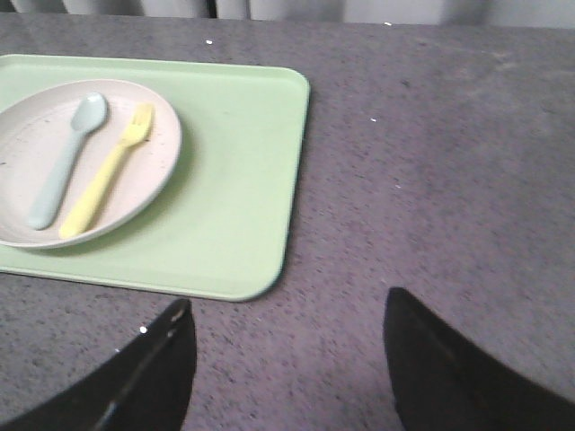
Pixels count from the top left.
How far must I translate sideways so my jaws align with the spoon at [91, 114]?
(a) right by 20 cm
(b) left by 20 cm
b
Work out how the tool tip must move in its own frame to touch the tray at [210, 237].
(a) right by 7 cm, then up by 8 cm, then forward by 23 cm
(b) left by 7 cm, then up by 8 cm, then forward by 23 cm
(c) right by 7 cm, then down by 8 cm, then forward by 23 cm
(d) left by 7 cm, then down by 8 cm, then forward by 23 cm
d
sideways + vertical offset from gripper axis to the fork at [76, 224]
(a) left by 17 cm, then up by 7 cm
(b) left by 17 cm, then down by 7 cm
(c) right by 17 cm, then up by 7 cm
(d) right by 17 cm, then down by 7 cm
b
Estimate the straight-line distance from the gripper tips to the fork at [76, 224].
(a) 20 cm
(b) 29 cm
b
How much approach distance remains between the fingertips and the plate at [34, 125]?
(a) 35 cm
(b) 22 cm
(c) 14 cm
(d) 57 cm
a
